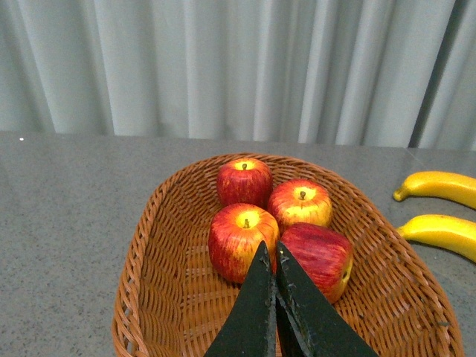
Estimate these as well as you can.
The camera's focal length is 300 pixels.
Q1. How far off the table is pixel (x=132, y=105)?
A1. 6.8 cm

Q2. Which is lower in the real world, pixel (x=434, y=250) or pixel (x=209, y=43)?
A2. pixel (x=434, y=250)

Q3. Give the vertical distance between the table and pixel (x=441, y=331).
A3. 6.7 cm

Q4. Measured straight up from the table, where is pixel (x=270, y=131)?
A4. 1.8 cm

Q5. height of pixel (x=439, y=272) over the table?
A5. 0.0 cm

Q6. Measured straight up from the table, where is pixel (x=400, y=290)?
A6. 4.9 cm

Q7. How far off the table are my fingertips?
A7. 17.2 cm

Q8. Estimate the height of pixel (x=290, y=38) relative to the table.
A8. 20.4 cm

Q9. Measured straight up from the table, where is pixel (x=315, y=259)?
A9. 7.2 cm

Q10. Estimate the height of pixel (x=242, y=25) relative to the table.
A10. 22.4 cm

